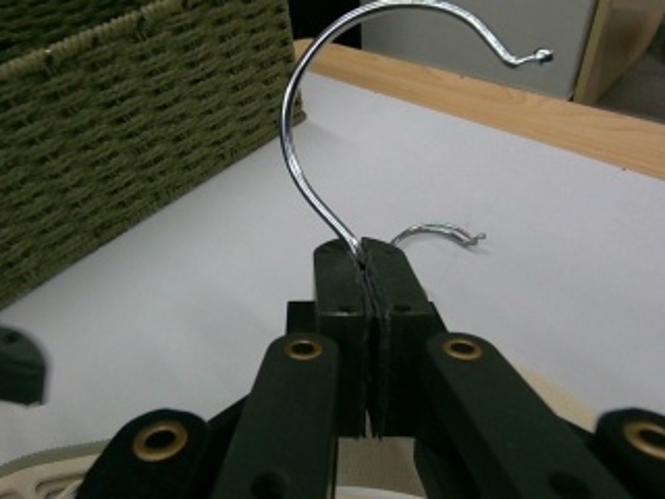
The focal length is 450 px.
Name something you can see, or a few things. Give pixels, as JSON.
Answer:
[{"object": "chrome wire hook", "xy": [287, 127]}]

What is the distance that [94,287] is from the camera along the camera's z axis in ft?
0.883

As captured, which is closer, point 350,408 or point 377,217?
point 350,408

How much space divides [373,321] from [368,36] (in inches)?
66.12

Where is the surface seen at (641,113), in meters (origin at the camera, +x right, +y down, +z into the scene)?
(0.897, -0.397, 1.341)

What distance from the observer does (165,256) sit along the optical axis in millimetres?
281

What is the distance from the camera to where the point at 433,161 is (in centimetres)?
31.3

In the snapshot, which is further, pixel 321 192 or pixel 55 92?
pixel 321 192

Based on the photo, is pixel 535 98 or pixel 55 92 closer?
pixel 55 92

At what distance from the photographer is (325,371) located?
6.7 centimetres

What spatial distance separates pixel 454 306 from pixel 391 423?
152 millimetres

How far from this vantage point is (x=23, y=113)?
0.754 ft

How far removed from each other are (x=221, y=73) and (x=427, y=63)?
4.414 feet

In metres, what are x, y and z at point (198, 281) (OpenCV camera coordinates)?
(-0.079, 0.019, 0.262)

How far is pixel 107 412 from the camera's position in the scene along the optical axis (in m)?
0.209

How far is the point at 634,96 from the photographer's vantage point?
1410mm

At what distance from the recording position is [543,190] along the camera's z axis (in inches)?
10.97

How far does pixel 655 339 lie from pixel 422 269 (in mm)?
107
